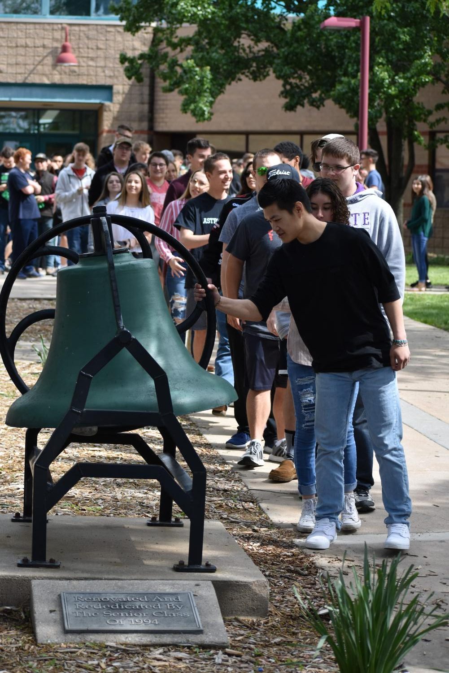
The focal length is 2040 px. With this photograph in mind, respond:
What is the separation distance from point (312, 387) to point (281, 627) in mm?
2750

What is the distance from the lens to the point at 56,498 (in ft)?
25.2

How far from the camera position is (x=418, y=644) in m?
7.22

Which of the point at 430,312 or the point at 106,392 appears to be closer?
the point at 106,392

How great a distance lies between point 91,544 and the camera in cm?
853

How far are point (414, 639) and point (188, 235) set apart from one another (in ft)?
31.8

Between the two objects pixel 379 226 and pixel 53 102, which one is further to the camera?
pixel 53 102

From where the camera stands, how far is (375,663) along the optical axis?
6082 mm

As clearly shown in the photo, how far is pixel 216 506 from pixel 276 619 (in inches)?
117

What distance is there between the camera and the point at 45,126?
5875 centimetres

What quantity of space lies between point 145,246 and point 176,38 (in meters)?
45.4

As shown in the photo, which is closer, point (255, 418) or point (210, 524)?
point (210, 524)

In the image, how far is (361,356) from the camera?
8.95m

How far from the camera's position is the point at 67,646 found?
6914 mm

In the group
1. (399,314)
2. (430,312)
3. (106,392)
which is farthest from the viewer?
(430,312)

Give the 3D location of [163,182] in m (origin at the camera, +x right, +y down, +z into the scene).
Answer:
(-0.64, -1.63, 21.56)

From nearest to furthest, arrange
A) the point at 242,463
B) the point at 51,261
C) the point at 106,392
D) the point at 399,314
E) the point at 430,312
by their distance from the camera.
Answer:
the point at 106,392, the point at 399,314, the point at 242,463, the point at 430,312, the point at 51,261

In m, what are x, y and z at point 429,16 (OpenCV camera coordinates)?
(4.70, -7.33, 46.72)

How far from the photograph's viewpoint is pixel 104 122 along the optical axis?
5712 cm

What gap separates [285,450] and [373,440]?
3.47 m

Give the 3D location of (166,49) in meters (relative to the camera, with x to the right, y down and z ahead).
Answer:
(-1.63, -8.12, 57.62)

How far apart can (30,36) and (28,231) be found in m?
24.7

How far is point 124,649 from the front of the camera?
273 inches
